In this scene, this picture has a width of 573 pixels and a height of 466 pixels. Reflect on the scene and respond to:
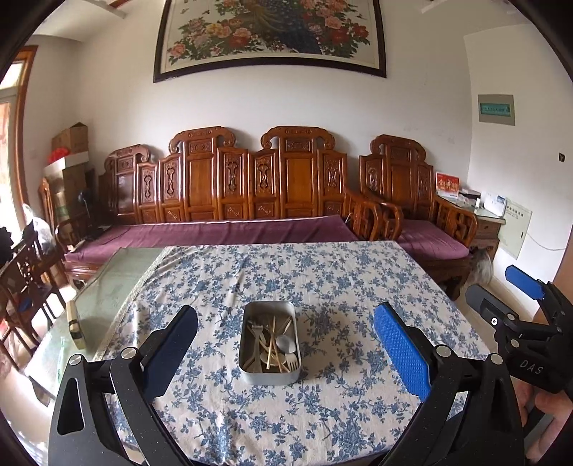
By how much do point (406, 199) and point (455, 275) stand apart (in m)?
0.71

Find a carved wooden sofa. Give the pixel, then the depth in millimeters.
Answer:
(233,186), 1498 millimeters

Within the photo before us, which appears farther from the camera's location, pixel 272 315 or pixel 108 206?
pixel 108 206

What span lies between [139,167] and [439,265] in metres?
2.22

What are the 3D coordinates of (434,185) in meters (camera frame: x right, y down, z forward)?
(1.252, -0.417, 1.542)

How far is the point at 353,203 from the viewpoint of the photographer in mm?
1376

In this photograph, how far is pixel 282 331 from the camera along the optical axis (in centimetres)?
50.1

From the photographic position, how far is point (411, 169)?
59.63 inches

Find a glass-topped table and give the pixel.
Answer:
[108,287]

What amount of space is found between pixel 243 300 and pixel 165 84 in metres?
1.72

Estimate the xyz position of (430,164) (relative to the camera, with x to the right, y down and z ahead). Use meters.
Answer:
(1.241, -0.608, 1.552)

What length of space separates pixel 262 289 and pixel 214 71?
1.56 metres

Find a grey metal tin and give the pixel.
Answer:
(270, 376)

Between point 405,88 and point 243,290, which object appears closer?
point 243,290

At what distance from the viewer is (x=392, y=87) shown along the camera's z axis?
1324 millimetres

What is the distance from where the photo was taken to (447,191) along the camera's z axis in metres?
1.53

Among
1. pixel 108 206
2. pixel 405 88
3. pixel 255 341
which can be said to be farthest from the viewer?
pixel 108 206

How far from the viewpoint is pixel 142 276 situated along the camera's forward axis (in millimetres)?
688

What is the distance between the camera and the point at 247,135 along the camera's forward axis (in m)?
1.46

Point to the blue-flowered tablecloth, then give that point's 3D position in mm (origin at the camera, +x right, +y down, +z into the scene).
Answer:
(323, 287), at (115, 169, 670)

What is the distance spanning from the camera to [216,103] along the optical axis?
4.443 feet
